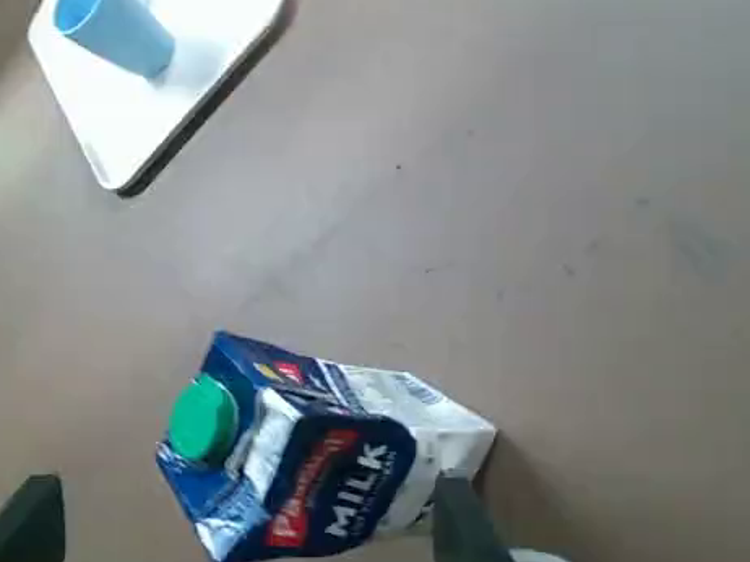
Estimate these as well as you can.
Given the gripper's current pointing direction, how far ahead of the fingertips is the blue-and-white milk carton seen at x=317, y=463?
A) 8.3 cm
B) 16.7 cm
A
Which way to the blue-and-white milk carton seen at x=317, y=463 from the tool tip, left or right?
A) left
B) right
B
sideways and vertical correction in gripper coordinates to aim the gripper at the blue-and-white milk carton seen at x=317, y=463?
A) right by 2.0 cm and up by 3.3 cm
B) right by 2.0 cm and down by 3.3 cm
B
